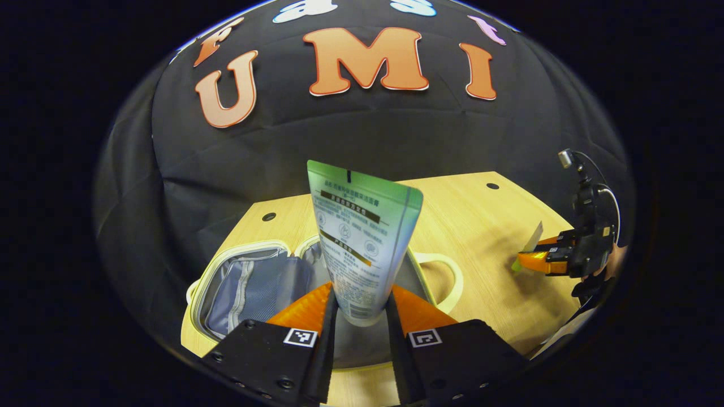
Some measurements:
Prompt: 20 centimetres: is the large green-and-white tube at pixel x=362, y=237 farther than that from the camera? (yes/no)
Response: no

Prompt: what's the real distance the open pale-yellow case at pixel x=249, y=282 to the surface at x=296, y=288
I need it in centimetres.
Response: 13.5 centimetres

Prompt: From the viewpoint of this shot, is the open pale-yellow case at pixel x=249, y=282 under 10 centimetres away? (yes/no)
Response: no

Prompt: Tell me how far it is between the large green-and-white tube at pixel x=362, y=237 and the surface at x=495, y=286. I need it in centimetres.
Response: 34.5 centimetres

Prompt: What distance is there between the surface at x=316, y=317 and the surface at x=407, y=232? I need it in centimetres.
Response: 8.0 centimetres

